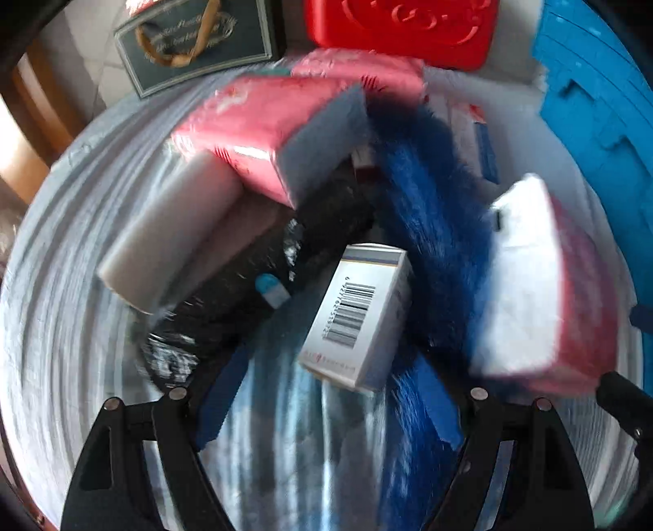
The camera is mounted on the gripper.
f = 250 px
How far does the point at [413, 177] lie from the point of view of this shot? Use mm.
128 mm.
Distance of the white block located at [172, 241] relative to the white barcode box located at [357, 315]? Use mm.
110 mm.
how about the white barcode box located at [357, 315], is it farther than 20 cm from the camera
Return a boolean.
False
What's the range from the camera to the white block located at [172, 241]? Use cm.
12.3 cm.
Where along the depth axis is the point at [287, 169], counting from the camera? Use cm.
11.9 cm.
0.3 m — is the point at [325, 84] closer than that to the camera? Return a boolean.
True
